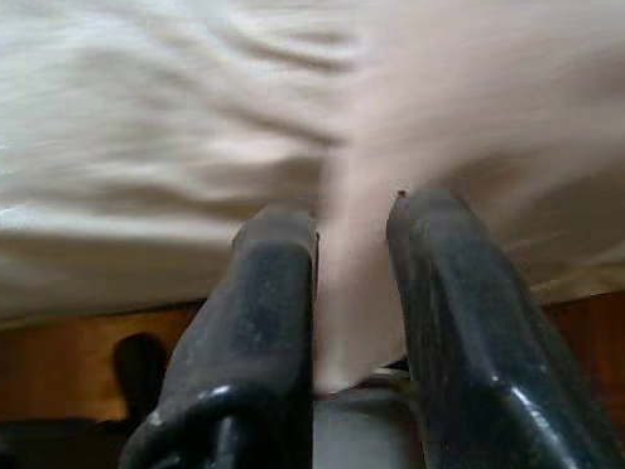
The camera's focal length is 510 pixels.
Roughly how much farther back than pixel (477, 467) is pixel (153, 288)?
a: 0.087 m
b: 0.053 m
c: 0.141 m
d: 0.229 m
d
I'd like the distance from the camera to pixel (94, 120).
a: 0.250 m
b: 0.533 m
a
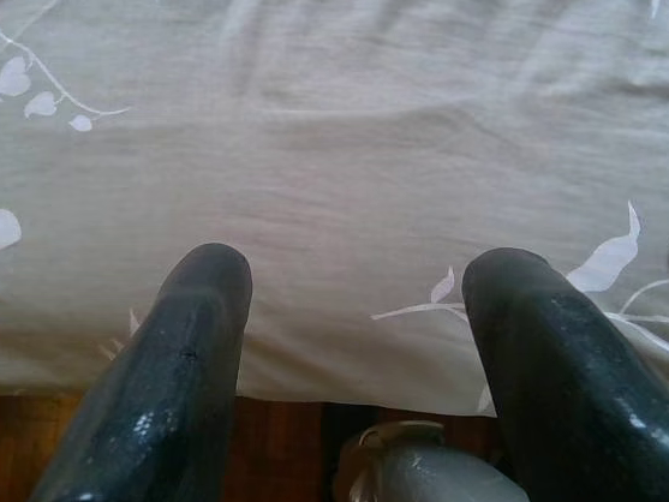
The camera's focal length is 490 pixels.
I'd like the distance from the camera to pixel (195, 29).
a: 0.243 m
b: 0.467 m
a
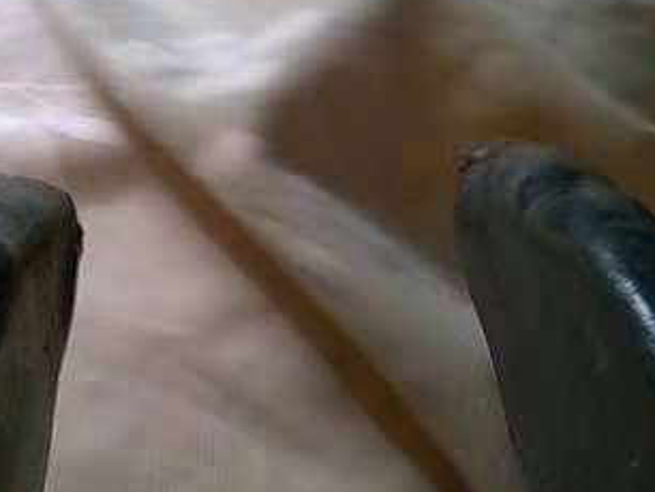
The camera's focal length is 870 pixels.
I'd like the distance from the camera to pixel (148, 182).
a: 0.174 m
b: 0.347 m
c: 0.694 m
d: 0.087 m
a
